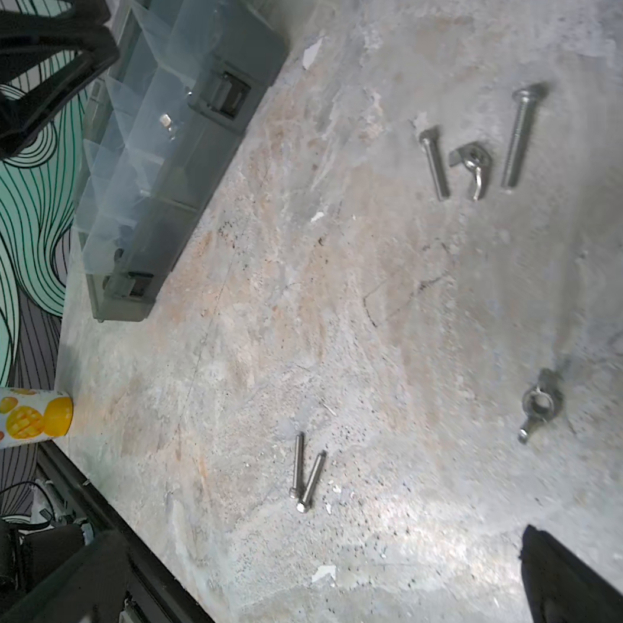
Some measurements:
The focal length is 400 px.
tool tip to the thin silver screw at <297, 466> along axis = 0.125 m
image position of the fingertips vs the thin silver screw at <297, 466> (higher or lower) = lower
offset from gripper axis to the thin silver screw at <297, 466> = 0.011 m left / 0.095 m down
